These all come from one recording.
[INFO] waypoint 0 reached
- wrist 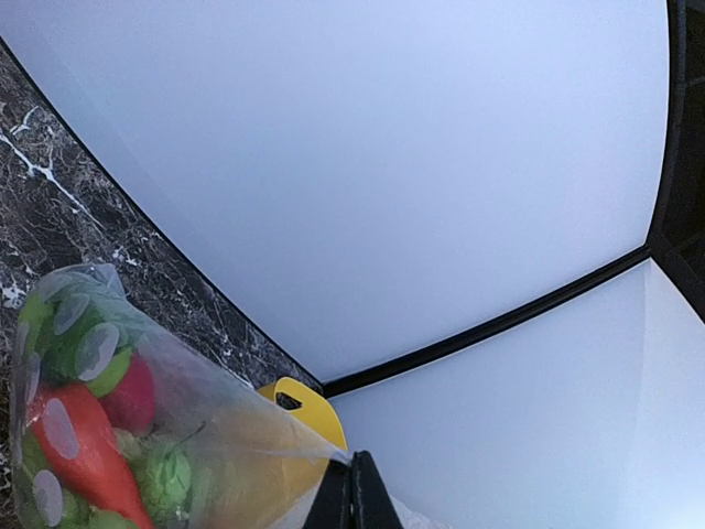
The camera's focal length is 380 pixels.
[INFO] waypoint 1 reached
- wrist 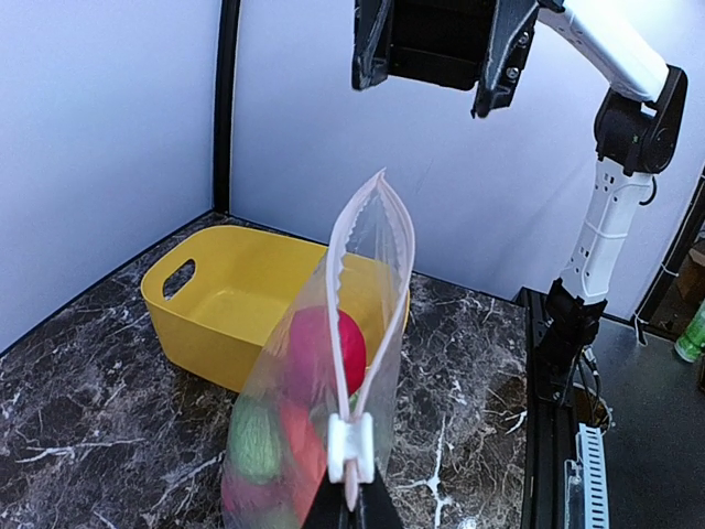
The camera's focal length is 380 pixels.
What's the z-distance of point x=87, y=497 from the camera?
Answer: 0.276m
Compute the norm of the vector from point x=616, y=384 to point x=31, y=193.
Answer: 0.978m
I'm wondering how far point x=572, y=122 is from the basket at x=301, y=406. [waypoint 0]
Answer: 0.655m
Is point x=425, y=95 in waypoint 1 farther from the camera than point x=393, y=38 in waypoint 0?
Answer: Yes
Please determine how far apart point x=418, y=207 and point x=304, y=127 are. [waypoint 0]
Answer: 0.236m
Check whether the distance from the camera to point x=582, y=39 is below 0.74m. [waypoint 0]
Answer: Yes
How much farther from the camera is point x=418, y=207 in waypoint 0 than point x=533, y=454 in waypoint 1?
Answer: 0.220m
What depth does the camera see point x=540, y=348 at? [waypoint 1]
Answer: 0.539m
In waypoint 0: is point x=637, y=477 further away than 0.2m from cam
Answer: Yes
